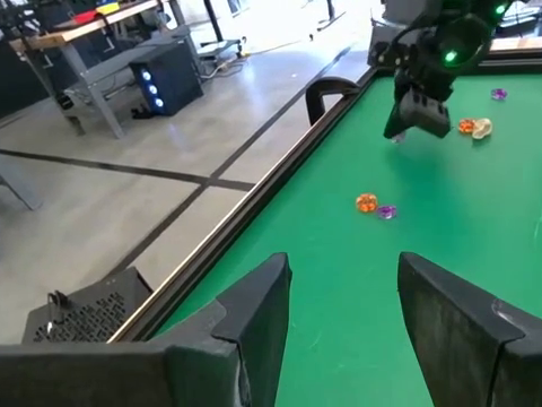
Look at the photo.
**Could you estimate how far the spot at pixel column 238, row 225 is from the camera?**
0.437 meters.

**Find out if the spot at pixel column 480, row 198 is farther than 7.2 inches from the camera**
Yep.

